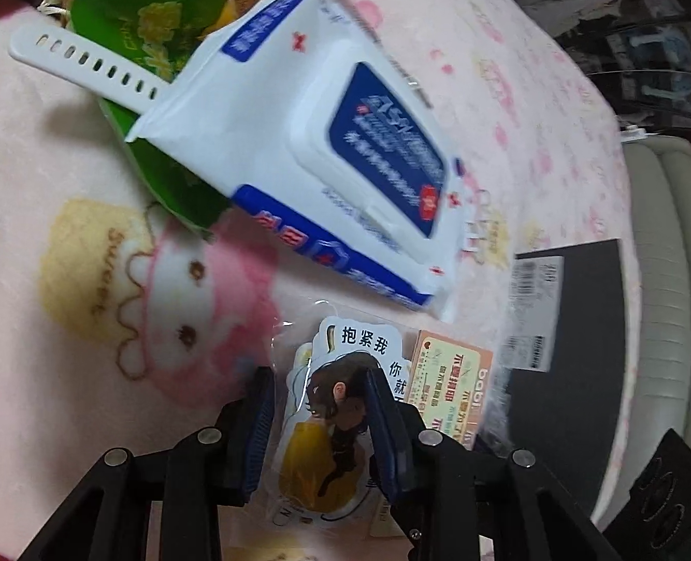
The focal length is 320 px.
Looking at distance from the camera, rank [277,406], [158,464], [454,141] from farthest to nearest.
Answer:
[454,141] → [277,406] → [158,464]

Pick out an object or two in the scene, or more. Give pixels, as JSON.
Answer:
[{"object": "white strap", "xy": [82, 57]}, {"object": "clear-sleeved sticker pack", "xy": [320, 456]}, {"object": "green packet", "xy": [149, 26]}]

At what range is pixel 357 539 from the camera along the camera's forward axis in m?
0.13

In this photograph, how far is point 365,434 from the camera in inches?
4.83

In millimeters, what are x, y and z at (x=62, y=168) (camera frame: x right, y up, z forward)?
(-88, 38, 66)

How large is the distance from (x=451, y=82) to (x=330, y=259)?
19.6cm

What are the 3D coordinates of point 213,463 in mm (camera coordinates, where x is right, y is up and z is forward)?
(-33, -47, 66)

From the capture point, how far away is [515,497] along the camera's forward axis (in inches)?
2.14

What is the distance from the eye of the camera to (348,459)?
11.9 cm

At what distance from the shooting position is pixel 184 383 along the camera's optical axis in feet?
0.30

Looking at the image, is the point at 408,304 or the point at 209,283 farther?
the point at 408,304

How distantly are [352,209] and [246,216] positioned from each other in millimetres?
39

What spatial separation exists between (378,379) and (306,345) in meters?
0.03

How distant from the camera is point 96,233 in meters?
0.08

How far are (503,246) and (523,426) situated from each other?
132mm

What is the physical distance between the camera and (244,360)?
0.348 feet

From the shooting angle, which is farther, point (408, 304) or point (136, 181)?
point (408, 304)

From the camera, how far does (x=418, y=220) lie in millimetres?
133
